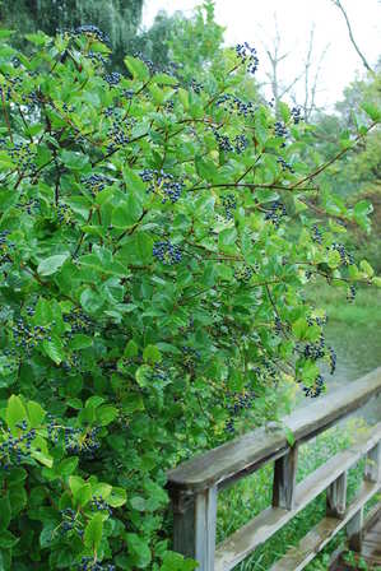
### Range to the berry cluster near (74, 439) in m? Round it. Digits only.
1.9

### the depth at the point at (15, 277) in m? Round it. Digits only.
1.9

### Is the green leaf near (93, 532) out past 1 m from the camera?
yes

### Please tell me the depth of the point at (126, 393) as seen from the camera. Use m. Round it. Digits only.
2.0

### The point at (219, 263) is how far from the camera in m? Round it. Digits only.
2.0

